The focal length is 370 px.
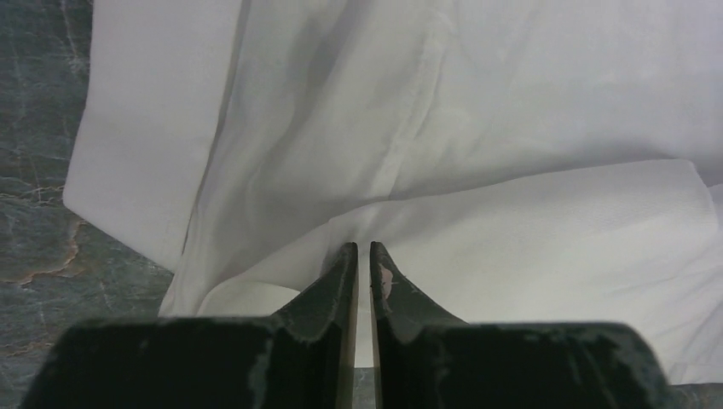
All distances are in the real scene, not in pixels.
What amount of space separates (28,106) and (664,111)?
28.6 centimetres

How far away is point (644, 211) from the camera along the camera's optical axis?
0.183 m

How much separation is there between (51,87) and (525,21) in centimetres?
18.8

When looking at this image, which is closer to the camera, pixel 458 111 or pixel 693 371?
pixel 458 111

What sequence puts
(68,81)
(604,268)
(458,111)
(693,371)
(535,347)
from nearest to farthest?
(535,347) → (68,81) → (458,111) → (604,268) → (693,371)

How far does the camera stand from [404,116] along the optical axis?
0.496 feet

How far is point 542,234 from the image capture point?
17.3 cm

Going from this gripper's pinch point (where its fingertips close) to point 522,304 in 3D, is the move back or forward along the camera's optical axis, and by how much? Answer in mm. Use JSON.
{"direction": "forward", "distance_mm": 34}

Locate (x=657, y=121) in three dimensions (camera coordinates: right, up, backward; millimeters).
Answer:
(158, 46, -198)

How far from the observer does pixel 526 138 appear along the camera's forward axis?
0.181 metres

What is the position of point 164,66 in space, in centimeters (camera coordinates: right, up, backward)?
(-7.2, 4.9, -12.9)

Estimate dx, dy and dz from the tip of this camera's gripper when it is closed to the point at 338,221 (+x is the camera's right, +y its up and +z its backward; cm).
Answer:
(-1.0, 1.2, -0.6)

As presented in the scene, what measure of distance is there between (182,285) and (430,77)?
0.426 ft

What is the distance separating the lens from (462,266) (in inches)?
6.69

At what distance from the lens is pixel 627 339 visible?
3.3cm

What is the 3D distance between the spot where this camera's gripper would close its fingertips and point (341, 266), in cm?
3.5

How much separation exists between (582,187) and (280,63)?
0.503 feet

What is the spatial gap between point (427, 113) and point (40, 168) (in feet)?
0.484

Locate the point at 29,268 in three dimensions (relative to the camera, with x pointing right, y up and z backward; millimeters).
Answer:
(-130, -24, -140)

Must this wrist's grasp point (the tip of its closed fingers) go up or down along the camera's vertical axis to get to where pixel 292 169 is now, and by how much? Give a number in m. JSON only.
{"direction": "up", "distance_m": 0.033}

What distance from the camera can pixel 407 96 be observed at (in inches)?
5.88

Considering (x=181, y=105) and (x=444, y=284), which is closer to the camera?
(x=181, y=105)

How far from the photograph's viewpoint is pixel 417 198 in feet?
0.540

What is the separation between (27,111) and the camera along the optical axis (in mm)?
126

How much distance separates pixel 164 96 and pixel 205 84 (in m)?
0.015

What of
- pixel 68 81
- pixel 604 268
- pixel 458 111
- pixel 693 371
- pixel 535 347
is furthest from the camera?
pixel 693 371

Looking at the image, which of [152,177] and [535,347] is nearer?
[535,347]
